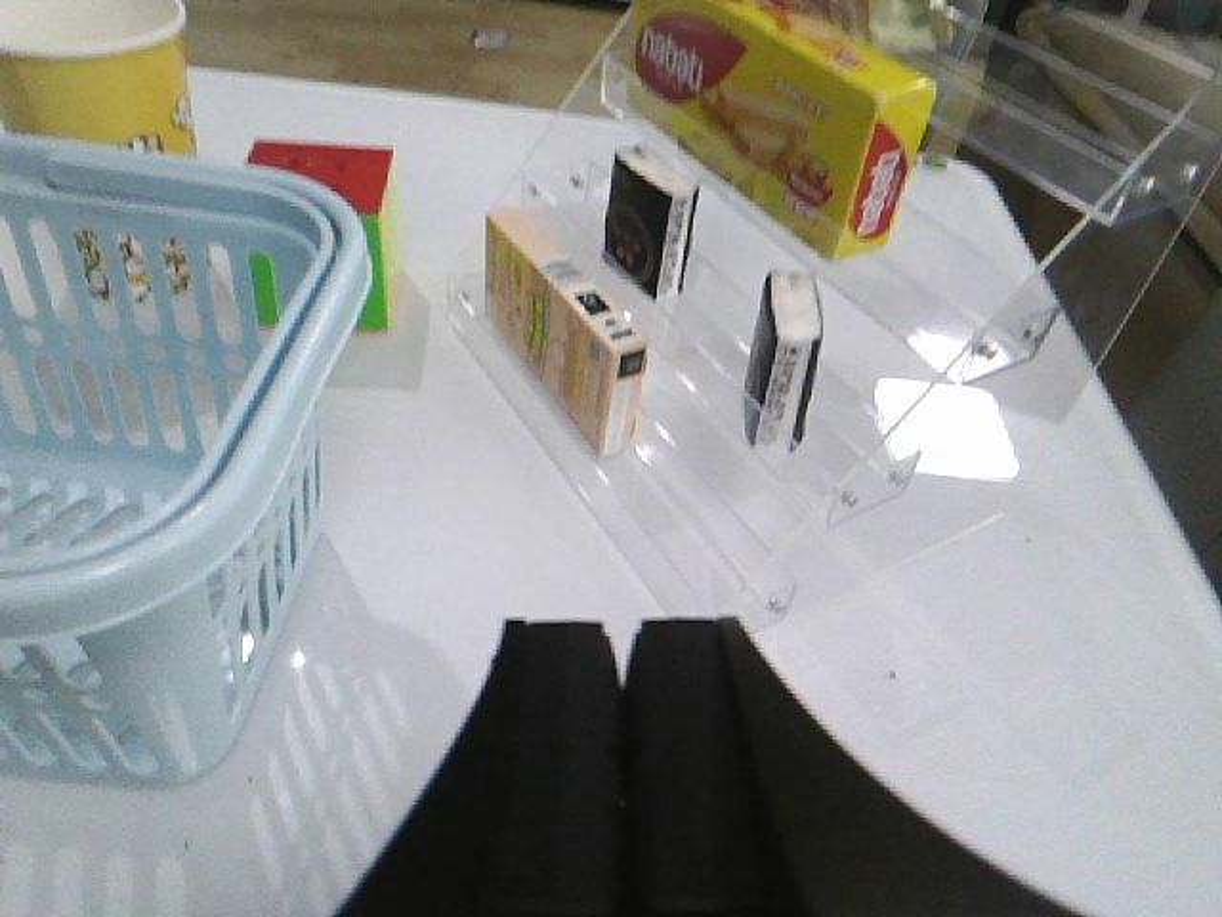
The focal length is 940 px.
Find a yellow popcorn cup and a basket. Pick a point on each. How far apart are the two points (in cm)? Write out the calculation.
Yellow popcorn cup: at (90, 67), depth: about 49.5 cm
Basket: at (201, 386), depth: about 47.3 cm
Difference in the image plane: about 18.0 cm
Depth difference = 49.5 - 47.3 = 2.2 cm
Distance = sqrt(difference in the image plane^2 + depth difference^2) = sqrt(18.0^2 + 2.2^2) = 18.1 cm
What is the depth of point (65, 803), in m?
0.384
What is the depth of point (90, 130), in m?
0.521
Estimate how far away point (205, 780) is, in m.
0.397
